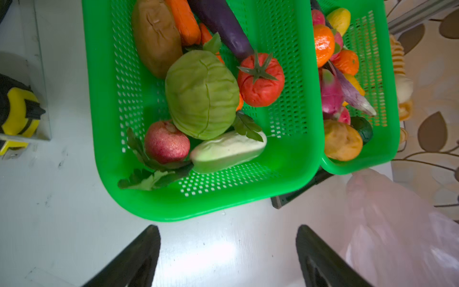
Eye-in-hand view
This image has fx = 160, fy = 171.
### If you covered the left half of this photo with your hand, would most of the brown potato still be visible?
No

### Suppose two grippers wait at opposite side edges of the image. Which one, right or left, has the shorter reach to the brown potato?
Left

